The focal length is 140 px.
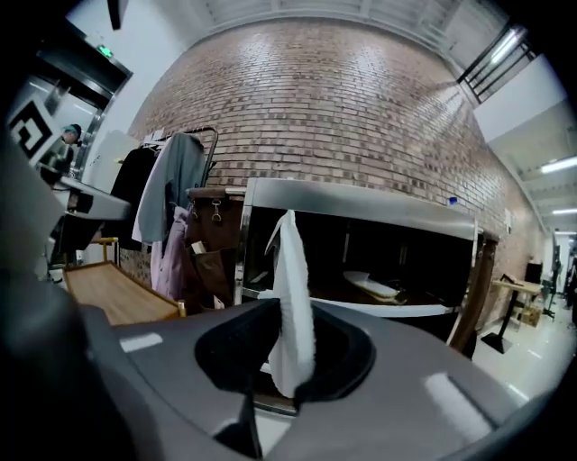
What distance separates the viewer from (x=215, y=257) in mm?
337

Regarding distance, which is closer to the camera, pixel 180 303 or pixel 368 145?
pixel 180 303

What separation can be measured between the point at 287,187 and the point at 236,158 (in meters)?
0.757

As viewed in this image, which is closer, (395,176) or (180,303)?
(180,303)

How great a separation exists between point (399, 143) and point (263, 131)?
1.003 m

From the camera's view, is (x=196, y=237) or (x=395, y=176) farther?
(x=395, y=176)

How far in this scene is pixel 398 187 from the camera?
0.734 m

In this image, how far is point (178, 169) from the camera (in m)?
0.516

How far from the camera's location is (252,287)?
367 millimetres

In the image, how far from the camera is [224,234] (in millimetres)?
387

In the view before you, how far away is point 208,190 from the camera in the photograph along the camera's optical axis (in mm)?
365

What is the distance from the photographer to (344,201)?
0.294 m

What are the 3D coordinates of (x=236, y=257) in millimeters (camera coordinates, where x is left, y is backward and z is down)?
(140, -337, 75)

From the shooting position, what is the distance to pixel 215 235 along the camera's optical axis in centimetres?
39.1

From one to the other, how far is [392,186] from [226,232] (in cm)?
96.9

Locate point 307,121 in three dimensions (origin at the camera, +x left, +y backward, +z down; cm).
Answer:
(-12.3, -80.6, -76.8)

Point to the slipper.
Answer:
[291,296]

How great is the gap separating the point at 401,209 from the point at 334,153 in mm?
677
